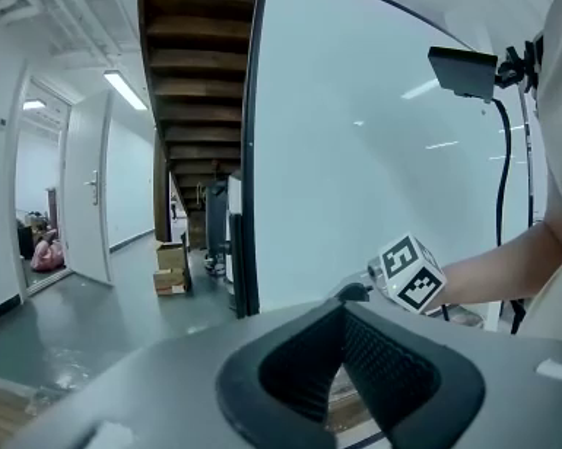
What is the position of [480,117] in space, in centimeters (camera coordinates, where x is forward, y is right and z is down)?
(46.8, 63.2, -34.3)

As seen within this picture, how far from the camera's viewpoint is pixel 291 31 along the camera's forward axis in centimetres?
34.0

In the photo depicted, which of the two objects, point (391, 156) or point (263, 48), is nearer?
point (263, 48)

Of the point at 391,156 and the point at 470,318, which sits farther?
the point at 470,318

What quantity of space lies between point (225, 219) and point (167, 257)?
2.292 ft

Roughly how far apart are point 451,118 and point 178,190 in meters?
2.964

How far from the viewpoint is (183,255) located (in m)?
2.107

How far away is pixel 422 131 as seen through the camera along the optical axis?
0.425 metres

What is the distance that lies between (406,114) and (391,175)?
0.159m

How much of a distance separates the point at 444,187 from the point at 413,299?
0.378 metres

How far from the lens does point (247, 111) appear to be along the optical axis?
1.168 feet

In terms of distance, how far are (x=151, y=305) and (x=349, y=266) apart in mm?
1968

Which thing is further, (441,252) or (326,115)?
(441,252)

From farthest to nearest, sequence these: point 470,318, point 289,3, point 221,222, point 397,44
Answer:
point 221,222 > point 470,318 > point 397,44 > point 289,3

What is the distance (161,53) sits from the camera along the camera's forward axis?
1440mm

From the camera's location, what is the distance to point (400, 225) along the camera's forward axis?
441 millimetres

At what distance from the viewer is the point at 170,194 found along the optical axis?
102.12 inches

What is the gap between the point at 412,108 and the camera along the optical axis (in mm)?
411

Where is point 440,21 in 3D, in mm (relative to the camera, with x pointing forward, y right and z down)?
(1012, 1185, -1655)

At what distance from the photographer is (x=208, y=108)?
6.525 feet

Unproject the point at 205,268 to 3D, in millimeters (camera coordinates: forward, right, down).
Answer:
(2627, -890, 521)

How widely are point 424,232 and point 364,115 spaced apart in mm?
314

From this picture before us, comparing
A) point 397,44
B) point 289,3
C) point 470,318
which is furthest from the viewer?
point 470,318
